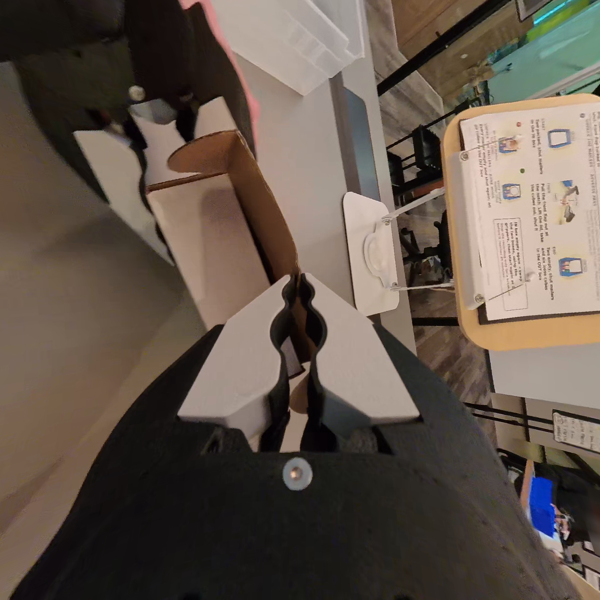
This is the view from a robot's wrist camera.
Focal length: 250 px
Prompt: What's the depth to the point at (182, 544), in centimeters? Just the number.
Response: 4.1

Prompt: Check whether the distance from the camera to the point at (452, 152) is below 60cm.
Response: Yes

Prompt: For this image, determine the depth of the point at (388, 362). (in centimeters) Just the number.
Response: 7.9

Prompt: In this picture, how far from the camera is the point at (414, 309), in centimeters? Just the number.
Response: 239.8

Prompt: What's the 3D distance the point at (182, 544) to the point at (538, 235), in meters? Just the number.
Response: 0.483

